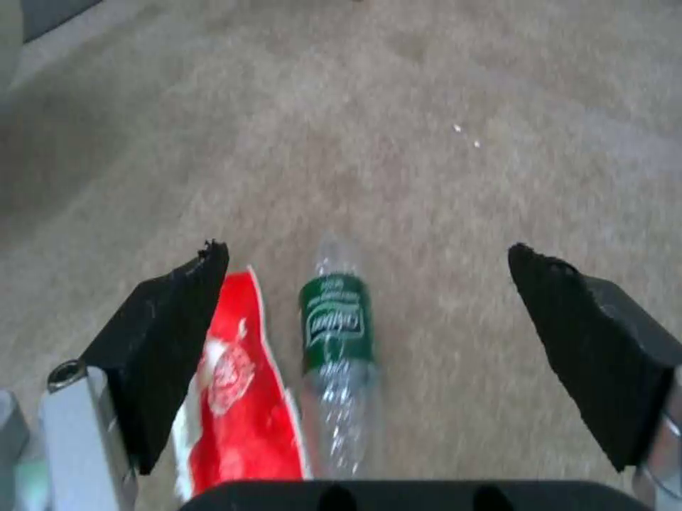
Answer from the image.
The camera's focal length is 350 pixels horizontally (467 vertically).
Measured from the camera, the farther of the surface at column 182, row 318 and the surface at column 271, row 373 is the surface at column 271, row 373.
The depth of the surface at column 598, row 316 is 83 millimetres.
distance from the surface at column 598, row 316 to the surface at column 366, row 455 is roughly 180 millimetres
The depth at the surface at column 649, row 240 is 353 millimetres.
